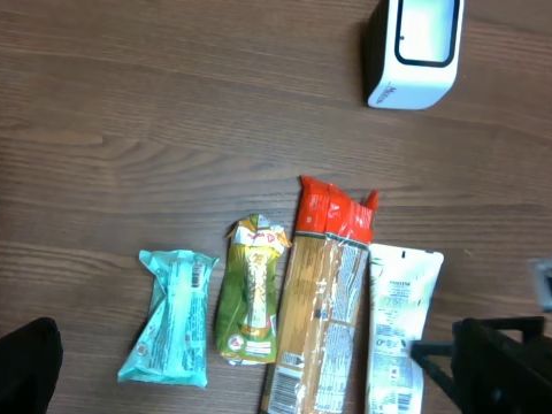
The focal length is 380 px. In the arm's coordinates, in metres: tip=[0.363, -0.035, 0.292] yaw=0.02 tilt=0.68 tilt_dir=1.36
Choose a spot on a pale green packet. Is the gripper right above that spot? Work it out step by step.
Pale green packet: pixel (166, 360)
Spot straight below the gripper: (196, 300)
Gap right in the image ≈ -0.025 m
Gap up in the image ≈ -0.055 m
Image right, in the arm's axes = (cos(yaw), sin(yaw)) = (cos(0.02), sin(0.02)) = (1.000, 0.020)
Image up, in the arm's axes = (-sin(yaw), cos(yaw)) = (-0.020, 1.000)
Move = gap right * image right + gap up * image up = -0.025 * (1.000, 0.020) + (-0.055) * (-0.020, 1.000) = (-0.024, -0.056) m
Target = tip + move = (0.363, -0.035) + (-0.024, -0.056) = (0.339, -0.091) m
Length of the move = sqrt((-0.024)^2 + (-0.056)^2) = 0.061 m
Lined up (within 0.02 m)? 0.061 >= 0.02, so no
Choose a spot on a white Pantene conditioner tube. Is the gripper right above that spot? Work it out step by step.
White Pantene conditioner tube: pixel (404, 268)
Spot straight below the gripper: (196, 300)
Gap right in the image ≈ 0.214 m
Gap up in the image ≈ 0.034 m
Image right, in the arm's axes = (cos(yaw), sin(yaw)) = (cos(0.02), sin(0.02)) = (1.000, 0.020)
Image up, in the arm's axes = (-sin(yaw), cos(yaw)) = (-0.020, 1.000)
Move = gap right * image right + gap up * image up = 0.214 * (1.000, 0.020) + 0.034 * (-0.020, 1.000) = (0.213, 0.038) m
Target = tip + move = (0.363, -0.035) + (0.213, 0.038) = (0.576, 0.003) m
Length of the move = sqrt(0.213^2 + 0.038^2) = 0.216 m
Lined up (within 0.02 m)? 0.216 >= 0.02, so no
